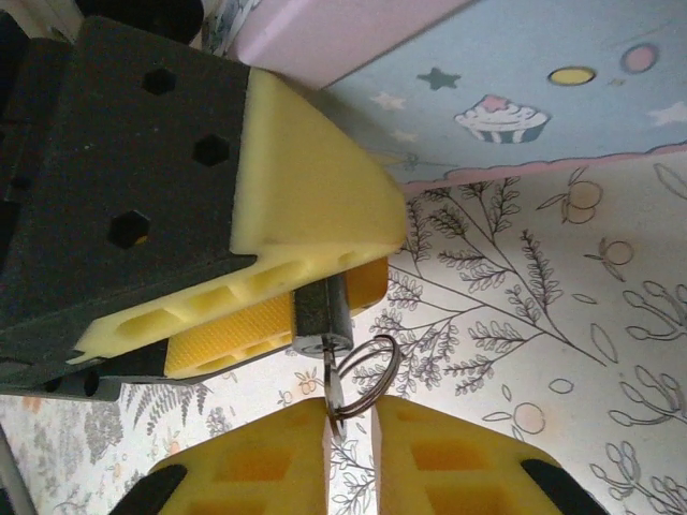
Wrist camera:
> Of the two, the spot at pixel (400, 162) and the spot at pixel (184, 105), which one is farther back?
spot at pixel (400, 162)
> Let me know the depth of the mostly hidden padlock at (320, 318). Report lengths in inches. Digits only.
3.4
> Out of the spot at pixel (105, 134) and the spot at pixel (398, 161), which one is the farther away?
spot at pixel (398, 161)
> Find the depth of the spot at pixel (534, 146). Report lengths in inches. Digits only.
3.3
> How far off is the spot at pixel (531, 135) from whoever took this picture, in inches? Digits only.
3.2
> Find the depth of the spot at pixel (391, 435). Report lengths in inches. Digits only.
2.8
